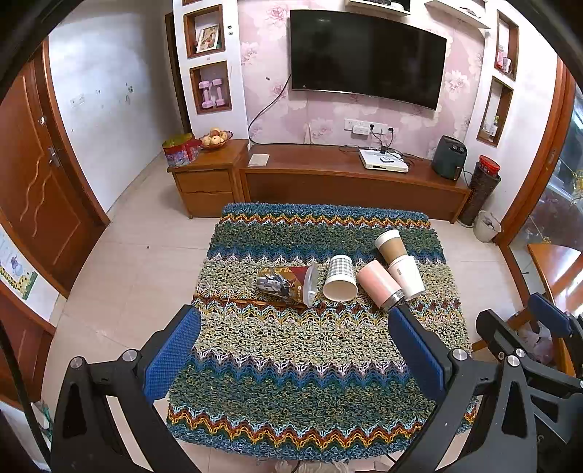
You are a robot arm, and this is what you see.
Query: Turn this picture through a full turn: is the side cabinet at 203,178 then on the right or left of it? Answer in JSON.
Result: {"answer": "left"}
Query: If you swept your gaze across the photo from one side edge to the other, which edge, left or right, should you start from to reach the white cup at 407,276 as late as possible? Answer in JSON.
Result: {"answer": "left"}
